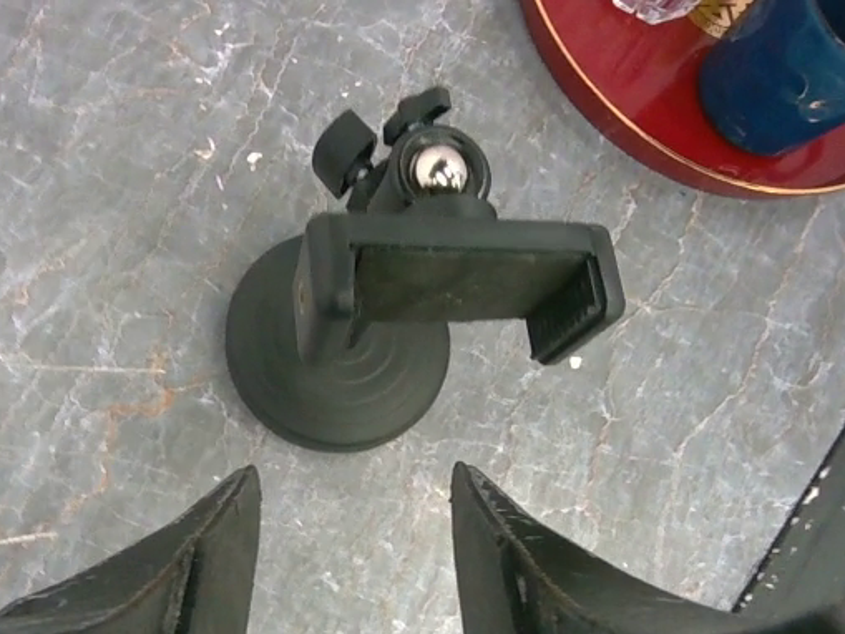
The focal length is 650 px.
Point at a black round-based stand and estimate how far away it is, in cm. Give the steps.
Pixel: (356, 402)
Edge pixels: (232, 303), (422, 415)
Span in the image = sqrt((422 - 232)^2 + (415 - 303)^2) = 221 px
True span: about 10.8 cm
Depth = focal length * true span / span in the image = 650 * 10.8 / 221 = 31.8 cm
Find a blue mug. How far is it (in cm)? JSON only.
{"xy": [797, 67], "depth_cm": 33.0}
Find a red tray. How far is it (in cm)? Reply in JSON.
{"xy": [625, 70], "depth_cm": 38.8}
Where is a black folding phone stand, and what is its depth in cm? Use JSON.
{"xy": [337, 332], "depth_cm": 14.1}
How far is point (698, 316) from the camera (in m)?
0.37
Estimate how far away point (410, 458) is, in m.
0.33
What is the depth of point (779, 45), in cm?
33.3
